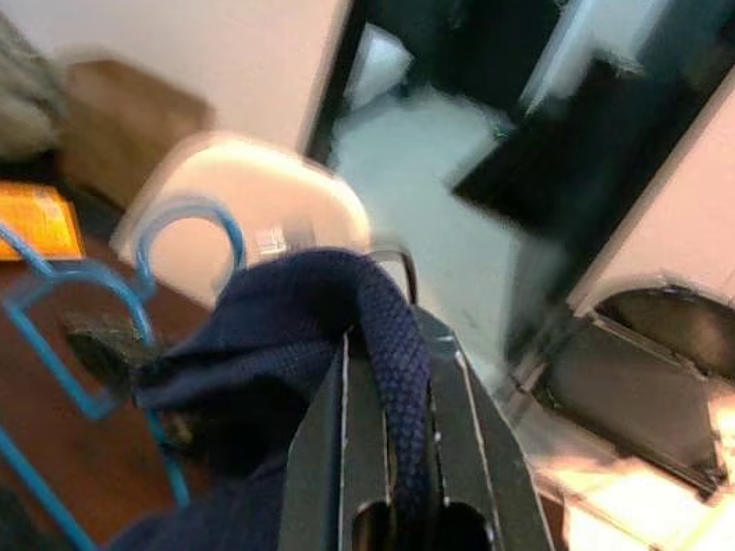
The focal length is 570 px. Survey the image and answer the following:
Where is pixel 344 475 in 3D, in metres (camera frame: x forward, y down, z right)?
(0.064, 0.022, -0.003)

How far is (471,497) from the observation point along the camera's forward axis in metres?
0.062

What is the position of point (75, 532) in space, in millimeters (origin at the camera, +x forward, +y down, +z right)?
(364, 167, -189)

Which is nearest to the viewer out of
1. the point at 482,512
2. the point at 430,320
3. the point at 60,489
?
the point at 482,512

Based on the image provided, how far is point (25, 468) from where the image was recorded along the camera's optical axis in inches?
15.16

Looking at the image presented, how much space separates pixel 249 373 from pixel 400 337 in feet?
0.133

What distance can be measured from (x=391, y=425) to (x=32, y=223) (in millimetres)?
631

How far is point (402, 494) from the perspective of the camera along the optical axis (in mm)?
66

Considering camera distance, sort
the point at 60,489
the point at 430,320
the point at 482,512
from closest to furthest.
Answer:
1. the point at 482,512
2. the point at 430,320
3. the point at 60,489

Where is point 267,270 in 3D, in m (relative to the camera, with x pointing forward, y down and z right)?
(0.113, -0.001, -0.020)

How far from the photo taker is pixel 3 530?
340 mm

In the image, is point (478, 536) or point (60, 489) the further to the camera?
point (60, 489)

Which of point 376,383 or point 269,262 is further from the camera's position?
point 269,262

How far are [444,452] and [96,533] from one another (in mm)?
384

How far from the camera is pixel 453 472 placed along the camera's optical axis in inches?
2.55

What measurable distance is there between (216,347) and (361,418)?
0.184 feet

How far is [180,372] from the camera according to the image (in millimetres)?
130

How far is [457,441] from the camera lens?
0.068 metres

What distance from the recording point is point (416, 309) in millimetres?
89

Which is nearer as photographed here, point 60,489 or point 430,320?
point 430,320

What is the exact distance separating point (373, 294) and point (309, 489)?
0.032 m

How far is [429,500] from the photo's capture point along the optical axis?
6.6cm
